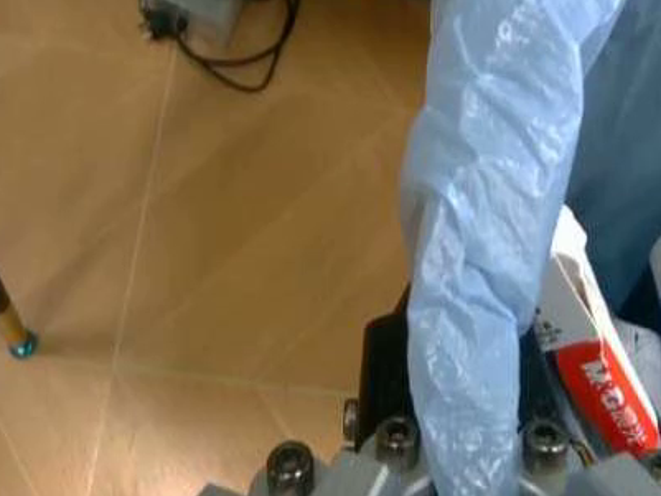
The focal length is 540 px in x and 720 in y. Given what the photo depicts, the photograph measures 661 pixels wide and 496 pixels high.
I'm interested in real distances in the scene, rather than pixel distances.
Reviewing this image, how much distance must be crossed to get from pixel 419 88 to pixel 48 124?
24.04 inches

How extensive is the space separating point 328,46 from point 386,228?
11.31 inches

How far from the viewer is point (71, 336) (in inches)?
31.96

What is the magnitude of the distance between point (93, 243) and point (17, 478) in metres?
0.266

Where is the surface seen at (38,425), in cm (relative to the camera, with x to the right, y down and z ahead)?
(-39.0, 18.3, 76.8)

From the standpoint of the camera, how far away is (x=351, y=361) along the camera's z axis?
0.810 meters

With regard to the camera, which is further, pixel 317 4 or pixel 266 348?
pixel 317 4

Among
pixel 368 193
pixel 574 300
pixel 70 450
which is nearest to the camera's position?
pixel 574 300

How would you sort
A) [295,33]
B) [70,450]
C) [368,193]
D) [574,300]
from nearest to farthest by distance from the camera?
[574,300], [70,450], [368,193], [295,33]

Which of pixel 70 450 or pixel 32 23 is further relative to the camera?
pixel 32 23

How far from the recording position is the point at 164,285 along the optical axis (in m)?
0.844

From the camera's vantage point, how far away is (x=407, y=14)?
3.394ft

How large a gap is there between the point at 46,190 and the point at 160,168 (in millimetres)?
165

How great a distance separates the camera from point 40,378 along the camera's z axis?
0.790 metres

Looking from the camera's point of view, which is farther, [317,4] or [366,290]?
[317,4]

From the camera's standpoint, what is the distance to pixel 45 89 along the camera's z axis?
0.942 metres

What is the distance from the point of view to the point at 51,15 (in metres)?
0.991

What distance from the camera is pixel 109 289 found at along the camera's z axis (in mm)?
838

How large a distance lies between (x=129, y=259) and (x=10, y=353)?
18.0cm

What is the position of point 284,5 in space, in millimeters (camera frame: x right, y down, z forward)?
(-77, -329, 1026)

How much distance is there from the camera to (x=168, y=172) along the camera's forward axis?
2.970ft

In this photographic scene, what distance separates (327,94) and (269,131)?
0.114 metres

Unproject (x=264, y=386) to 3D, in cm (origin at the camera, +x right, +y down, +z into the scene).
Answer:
(-9.3, 15.4, 79.9)
